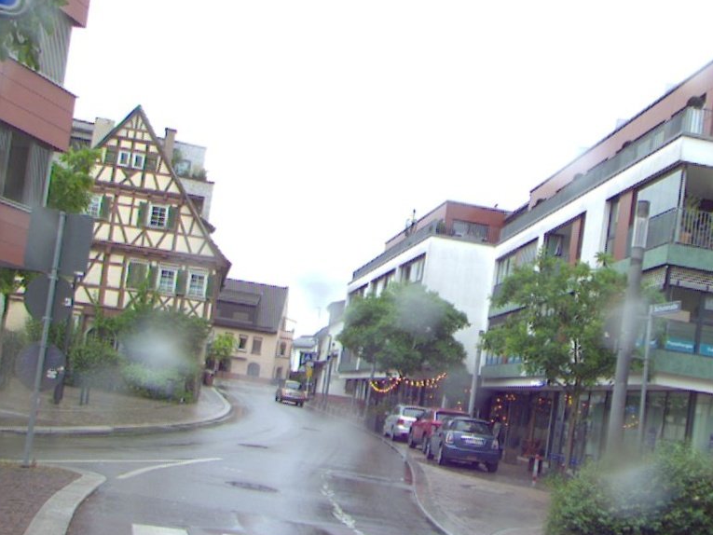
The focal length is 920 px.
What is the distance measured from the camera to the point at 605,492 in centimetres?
1060

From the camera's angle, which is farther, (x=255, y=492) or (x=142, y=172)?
(x=142, y=172)

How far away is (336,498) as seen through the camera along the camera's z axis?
13872 millimetres

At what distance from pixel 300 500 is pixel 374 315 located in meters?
28.6

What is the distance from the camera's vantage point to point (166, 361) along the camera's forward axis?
44755 mm

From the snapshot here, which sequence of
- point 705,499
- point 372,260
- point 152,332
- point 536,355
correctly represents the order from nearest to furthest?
1. point 705,499
2. point 536,355
3. point 152,332
4. point 372,260

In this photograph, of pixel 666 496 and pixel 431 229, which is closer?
pixel 666 496

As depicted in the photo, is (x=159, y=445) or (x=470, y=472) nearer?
(x=159, y=445)

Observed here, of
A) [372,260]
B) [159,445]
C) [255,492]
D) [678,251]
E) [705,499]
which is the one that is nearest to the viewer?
[705,499]

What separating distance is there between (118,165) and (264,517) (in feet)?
125

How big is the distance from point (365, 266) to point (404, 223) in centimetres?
1150

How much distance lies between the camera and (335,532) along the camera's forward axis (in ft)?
33.2

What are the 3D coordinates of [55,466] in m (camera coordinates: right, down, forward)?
(-3.83, 2.44, 11.57)

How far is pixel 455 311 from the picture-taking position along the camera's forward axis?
4215 cm

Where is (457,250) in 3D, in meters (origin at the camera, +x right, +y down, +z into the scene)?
(5.07, -0.78, 46.53)

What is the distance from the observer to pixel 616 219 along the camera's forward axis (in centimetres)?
3187

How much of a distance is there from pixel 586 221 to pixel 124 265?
914 inches

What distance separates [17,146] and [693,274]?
18348 mm

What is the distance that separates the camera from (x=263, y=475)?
1568cm

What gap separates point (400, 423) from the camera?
35745 millimetres

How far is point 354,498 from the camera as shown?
1419cm

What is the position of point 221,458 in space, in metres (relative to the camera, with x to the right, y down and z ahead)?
(-2.65, 3.61, 17.80)

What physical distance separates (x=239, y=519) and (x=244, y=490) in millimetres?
2902
